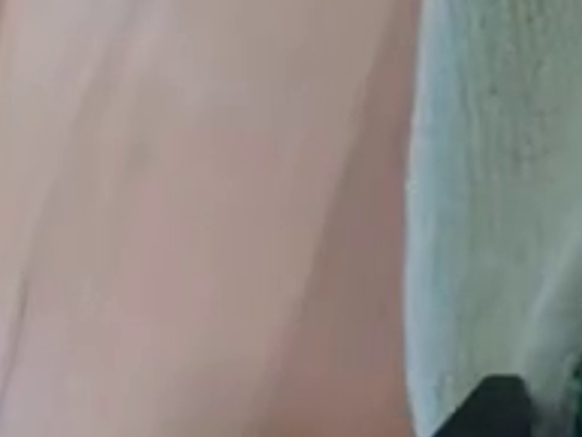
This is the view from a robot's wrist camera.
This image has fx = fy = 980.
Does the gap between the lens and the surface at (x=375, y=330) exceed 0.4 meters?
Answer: no
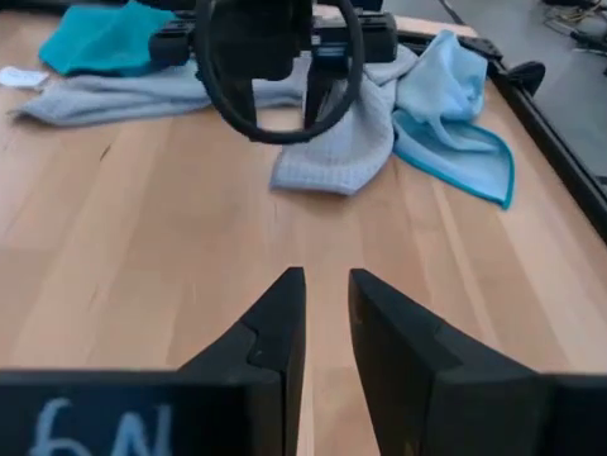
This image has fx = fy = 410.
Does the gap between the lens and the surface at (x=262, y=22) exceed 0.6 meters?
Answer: no
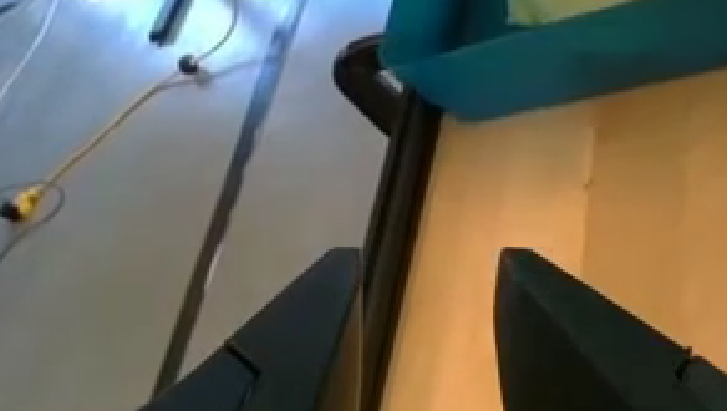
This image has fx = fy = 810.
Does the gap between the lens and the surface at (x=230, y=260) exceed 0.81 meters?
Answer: yes
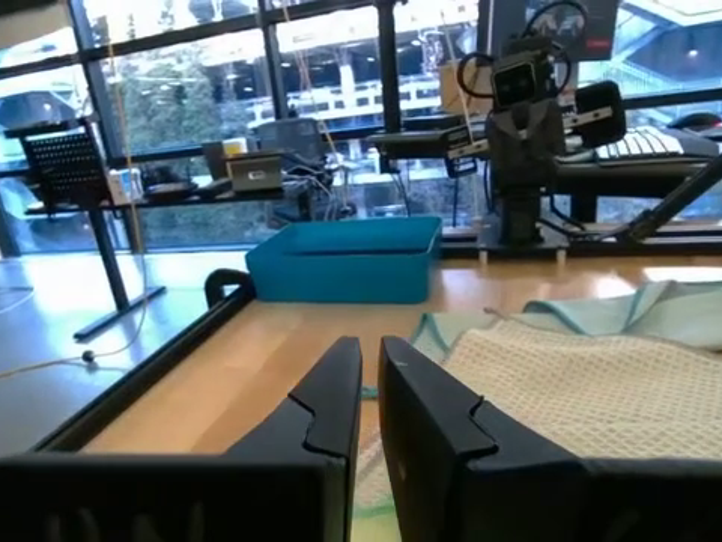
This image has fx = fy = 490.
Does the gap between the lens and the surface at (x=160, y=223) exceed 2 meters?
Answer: yes
